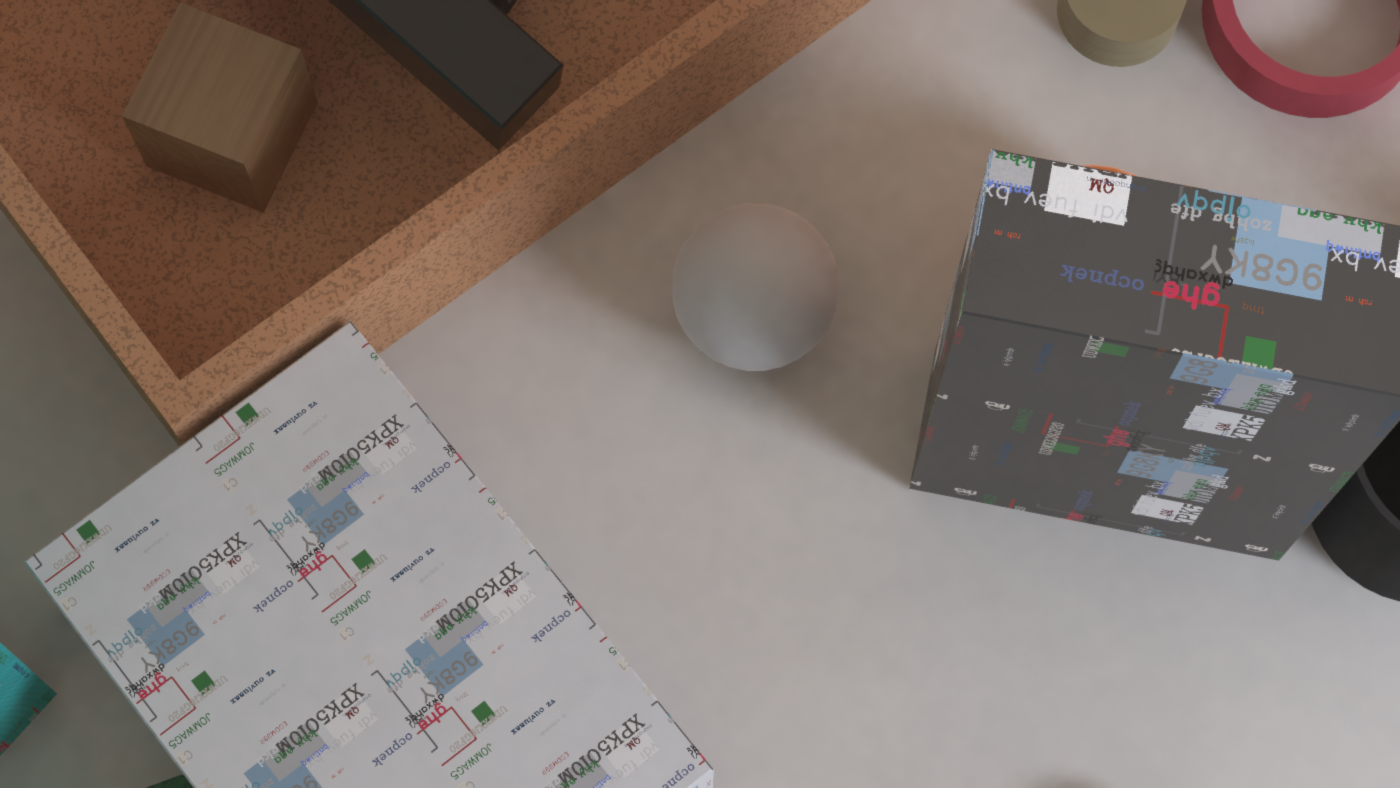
The box @ (1160, 356) is how far from the camera?

From where the picture was taken, the box @ (1160, 356) is about 90.2 cm away.

Give the 3D distance separating the box @ (1160, 356) and the block @ (221, 107).

The box @ (1160, 356) and the block @ (221, 107) sit about 40.4 cm from each other.

Camera-to-block @ (221, 107) range?

The block @ (221, 107) sits 109.5 cm from the camera.

What's the spatial distance between the surface at (264, 394) and the surface at (415, 594)?

Straight-line distance, the surface at (264, 394) to the surface at (415, 594): 9.8 cm.

distance from the surface at (670, 52) to the surface at (1332, 511)?

Going straight from the surface at (670, 52) to the surface at (1332, 511) covers 31.4 cm.

In this picture, how far from the camera is the surface at (146, 572)?

The surface at (146, 572) is at a depth of 102.8 cm.

What's the distance to the surface at (1332, 511) from the camera position?

The picture puts the surface at (1332, 511) at a depth of 107.4 cm.

Using depth, how far is the surface at (450, 55) from the surface at (146, 572)?

The Euclidean distance from the surface at (450, 55) to the surface at (146, 572) measures 23.3 cm.

